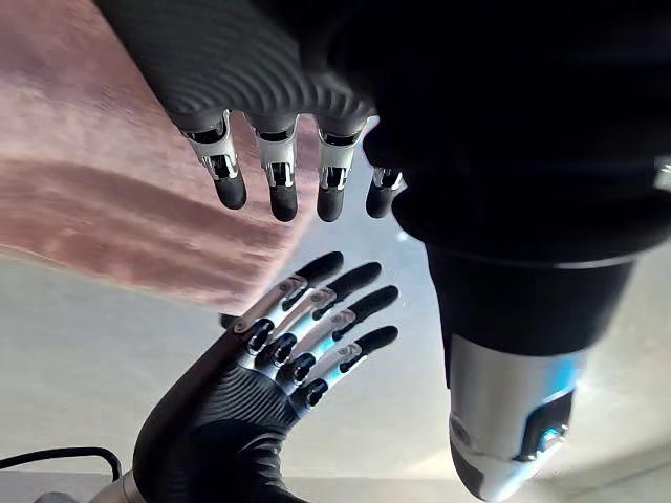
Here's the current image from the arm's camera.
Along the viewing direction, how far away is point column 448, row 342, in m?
Close to 0.074 m.

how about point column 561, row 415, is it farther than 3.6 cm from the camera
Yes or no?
yes

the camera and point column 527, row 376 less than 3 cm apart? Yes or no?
no

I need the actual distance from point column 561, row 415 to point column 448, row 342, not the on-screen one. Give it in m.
0.028 m or so.

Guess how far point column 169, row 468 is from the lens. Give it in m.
That's 0.134 m.

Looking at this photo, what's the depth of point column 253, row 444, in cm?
14.9 cm or so.

